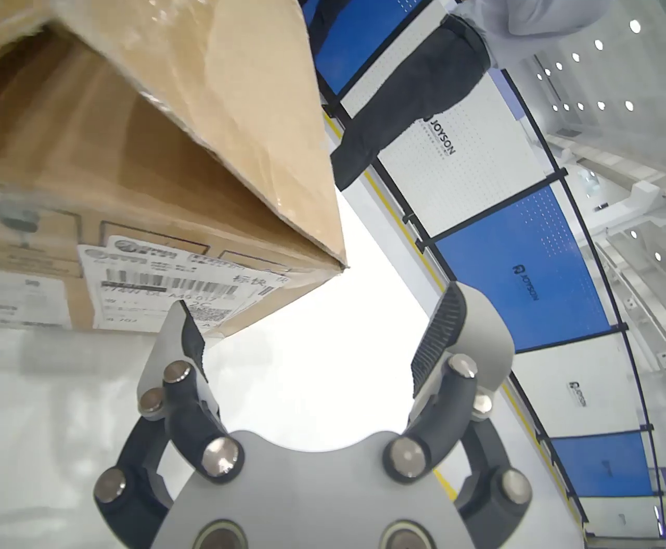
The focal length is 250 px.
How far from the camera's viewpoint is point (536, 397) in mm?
2593

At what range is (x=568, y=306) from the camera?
2098 millimetres

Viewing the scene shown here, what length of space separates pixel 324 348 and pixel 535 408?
11.715 ft

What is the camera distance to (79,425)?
15.6 centimetres

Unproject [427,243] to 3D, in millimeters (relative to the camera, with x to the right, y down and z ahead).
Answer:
(1008, -301, 2435)

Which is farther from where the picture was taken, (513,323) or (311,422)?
(513,323)

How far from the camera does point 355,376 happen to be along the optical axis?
0.339 metres

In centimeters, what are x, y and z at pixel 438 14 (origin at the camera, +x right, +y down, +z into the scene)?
(77.1, -175.2, 150.3)

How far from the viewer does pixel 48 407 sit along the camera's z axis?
0.149 meters

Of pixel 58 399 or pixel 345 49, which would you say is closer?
pixel 58 399

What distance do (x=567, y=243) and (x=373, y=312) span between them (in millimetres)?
2379

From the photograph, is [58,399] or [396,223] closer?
[58,399]

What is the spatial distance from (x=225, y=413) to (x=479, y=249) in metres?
2.542

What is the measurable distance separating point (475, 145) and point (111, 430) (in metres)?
2.390

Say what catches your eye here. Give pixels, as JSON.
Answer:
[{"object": "box", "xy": [130, 155]}, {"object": "white printed label", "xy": [171, 292]}]

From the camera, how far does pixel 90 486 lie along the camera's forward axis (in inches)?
5.82

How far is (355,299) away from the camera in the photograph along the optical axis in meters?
0.400

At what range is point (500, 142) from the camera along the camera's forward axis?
175.7 cm
